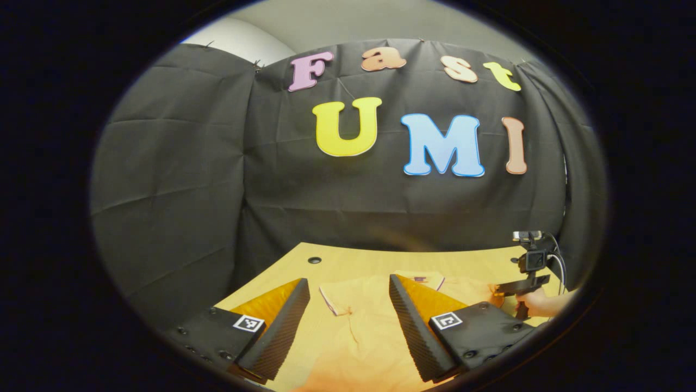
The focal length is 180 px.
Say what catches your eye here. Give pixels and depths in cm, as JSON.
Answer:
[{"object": "table", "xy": [369, 259], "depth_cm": 68.7}, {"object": "shirt", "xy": [359, 331], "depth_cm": 30.2}]

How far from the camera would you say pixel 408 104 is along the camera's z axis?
0.693 m

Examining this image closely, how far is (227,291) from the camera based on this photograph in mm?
755

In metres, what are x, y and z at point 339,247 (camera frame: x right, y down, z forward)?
(-0.047, 0.270, 0.859)

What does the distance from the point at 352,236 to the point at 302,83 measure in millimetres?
1120

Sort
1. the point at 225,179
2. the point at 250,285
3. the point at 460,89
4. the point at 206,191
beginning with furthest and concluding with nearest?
the point at 225,179
the point at 206,191
the point at 460,89
the point at 250,285

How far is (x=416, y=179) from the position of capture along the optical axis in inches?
28.56

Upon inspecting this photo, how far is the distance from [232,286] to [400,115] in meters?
1.483

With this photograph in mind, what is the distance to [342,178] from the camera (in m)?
0.830

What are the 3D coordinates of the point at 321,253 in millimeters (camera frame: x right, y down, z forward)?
(-122, 273, 756)

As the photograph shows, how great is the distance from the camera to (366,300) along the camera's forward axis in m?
0.423

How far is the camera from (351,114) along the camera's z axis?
0.798 m

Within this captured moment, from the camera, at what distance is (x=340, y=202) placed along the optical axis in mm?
842

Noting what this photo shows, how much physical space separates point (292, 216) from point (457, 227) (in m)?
0.849

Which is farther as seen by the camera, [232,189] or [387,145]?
[232,189]

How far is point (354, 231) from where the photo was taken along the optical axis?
832 millimetres

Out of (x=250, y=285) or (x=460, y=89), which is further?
(x=460, y=89)

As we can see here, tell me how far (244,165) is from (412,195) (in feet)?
3.503
